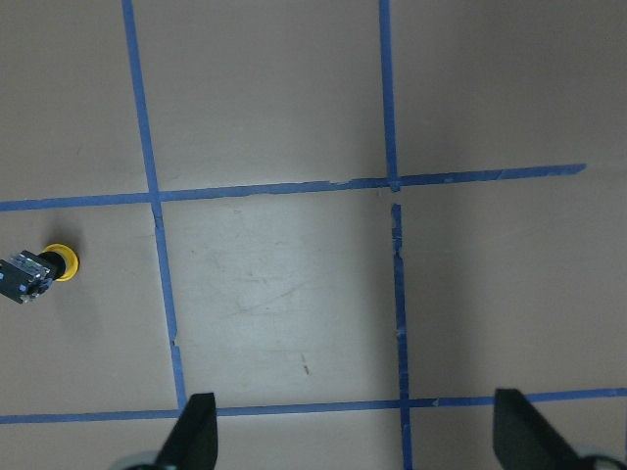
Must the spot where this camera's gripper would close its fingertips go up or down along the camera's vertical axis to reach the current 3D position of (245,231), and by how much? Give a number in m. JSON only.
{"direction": "up", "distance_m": 0.061}

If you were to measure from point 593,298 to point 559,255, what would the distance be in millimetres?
58

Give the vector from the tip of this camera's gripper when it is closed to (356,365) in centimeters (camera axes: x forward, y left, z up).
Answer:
(31.1, -2.8, -7.8)

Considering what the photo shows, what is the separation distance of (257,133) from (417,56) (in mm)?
163

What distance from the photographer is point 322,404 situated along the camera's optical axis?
48.2cm

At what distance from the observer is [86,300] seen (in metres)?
0.465

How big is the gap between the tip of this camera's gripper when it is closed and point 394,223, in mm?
295

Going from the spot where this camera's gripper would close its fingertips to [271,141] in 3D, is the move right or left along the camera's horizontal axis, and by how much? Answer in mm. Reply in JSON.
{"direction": "left", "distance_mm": 55}

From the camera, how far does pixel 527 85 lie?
0.413 metres

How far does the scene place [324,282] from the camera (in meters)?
0.454

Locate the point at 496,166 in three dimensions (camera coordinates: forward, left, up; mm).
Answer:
(428, -168, 64)

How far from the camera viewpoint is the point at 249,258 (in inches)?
17.76

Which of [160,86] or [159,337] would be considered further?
[159,337]

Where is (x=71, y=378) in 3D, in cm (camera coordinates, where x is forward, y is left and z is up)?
(48.3, 26.4, -15.4)

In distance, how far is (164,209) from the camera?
444 millimetres

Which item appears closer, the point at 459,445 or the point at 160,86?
the point at 160,86

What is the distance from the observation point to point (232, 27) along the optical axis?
40.9 cm

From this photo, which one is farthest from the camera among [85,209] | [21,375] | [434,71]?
[21,375]

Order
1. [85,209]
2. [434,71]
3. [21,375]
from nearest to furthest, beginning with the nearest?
[434,71], [85,209], [21,375]

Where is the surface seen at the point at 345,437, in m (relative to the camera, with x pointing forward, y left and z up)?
(0.488, -0.030, -0.219)

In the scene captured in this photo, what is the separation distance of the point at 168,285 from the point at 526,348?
1.214 ft

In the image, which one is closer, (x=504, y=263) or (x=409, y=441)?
(x=504, y=263)

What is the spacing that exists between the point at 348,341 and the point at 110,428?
0.279 meters

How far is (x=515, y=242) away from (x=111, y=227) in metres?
0.398

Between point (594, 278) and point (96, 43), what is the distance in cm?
52.5

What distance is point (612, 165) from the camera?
42.5 centimetres

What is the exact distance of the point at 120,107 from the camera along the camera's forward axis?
425mm
